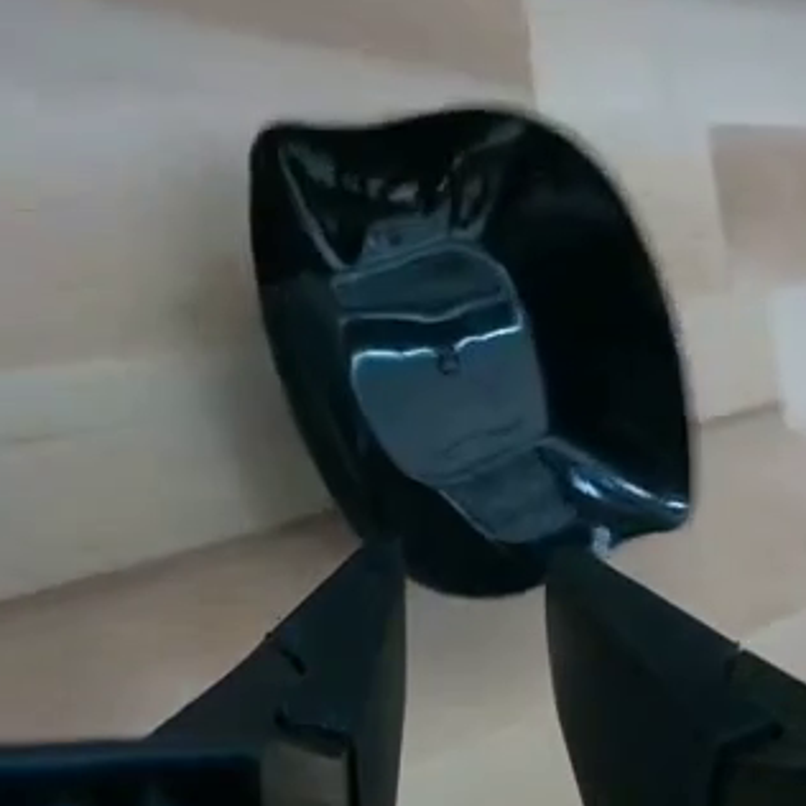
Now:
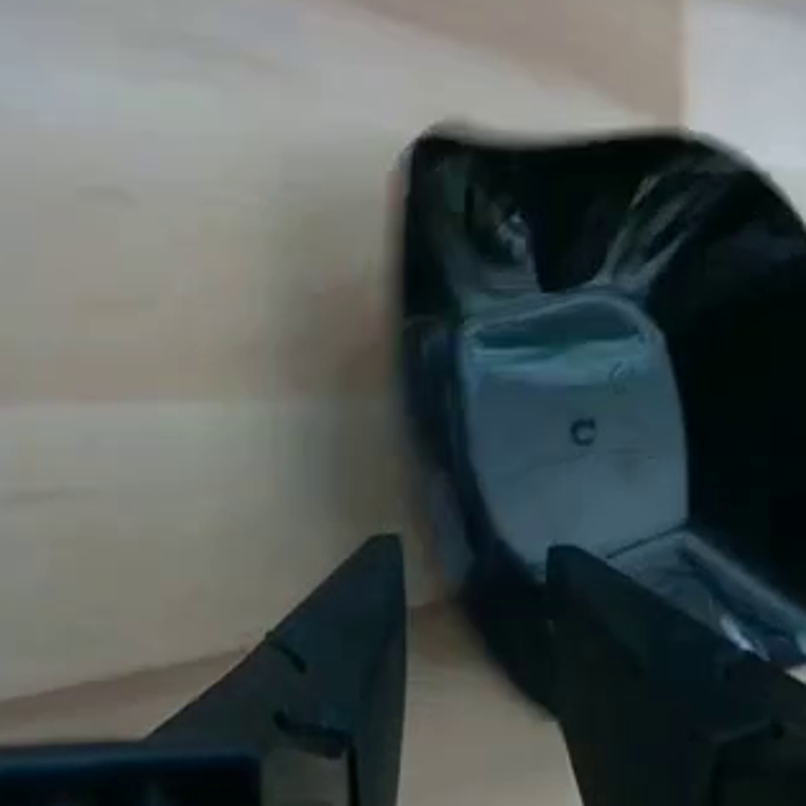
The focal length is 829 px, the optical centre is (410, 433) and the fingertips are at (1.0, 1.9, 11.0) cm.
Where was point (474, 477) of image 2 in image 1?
[357, 407]
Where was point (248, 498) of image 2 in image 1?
[180, 431]
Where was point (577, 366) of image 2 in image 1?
[435, 306]
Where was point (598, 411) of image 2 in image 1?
[458, 345]
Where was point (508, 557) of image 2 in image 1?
[396, 473]
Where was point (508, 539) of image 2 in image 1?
[395, 458]
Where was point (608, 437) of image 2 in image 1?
[470, 366]
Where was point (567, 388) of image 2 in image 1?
[428, 326]
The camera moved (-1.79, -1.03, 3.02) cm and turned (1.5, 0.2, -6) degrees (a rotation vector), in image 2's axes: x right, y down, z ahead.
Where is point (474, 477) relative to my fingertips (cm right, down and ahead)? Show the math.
Same point in image 1: (357, 407)
Lens distortion: small
With the camera's turn undone = (357, 407) rotated by (-1.5, -0.2, 6) degrees = (356, 423)
Shift in x = 356 - 474 = -118 px
Pixels from centre = 356 - 410 = -54 px
Depth = (focal length * move right - pixels from centre * move ahead) / shift = (829 * (-1.79) - (-54) * 3.02) / (-118) = (-1483.91 - (-163.08)) / (-118) = -1320.83 / (-118) = 11.2 cm
Right of the camera = (x - centre x) * depth / focal length = (474 - 410) * 11.2 / 829 = 0.9 cm
Down from the camera = (y - centre y) * depth / focal length = (477 - 433) * 11.2 / 829 = 0.6 cm
Offset = (right, down, depth) - fingertips = (0.9, 0.6, 11.2) - (1.0, 1.9, 11.0) = (-0.1, -1.3, 0.2) cm
Is that point where the fingertips would close? maybe
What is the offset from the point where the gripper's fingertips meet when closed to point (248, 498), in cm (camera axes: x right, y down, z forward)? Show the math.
Same point in image 1: (180, 431)
Lens distortion: small
With the camera's turn undone = (180, 431) rotated by (-1.5, -0.2, 6) degrees = (177, 428)
Shift in x = 177 - 248 = -71 px
Pixels from centre = 177 - 410 = -233 px
Depth = (focal length * move right - pixels from centre * move ahead) / shift = (829 * (-1.79) - (-233) * 3.02) / (-71) = (-1483.91 - (-703.66)) / (-71) = -780.25 / (-71) = 11.0 cm
Right of the camera = (x - centre x) * depth / focal length = (248 - 410) * 11.0 / 829 = -2.1 cm
Down from the camera = (y - centre y) * depth / focal length = (498 - 433) * 11.0 / 829 = 0.9 cm
Offset = (right, down, depth) - fingertips = (-2.1, 0.9, 11.0) - (1.0, 1.9, 11.0) = (-3.1, -1.0, 0.0) cm
Is that point where the fingertips would close? maybe
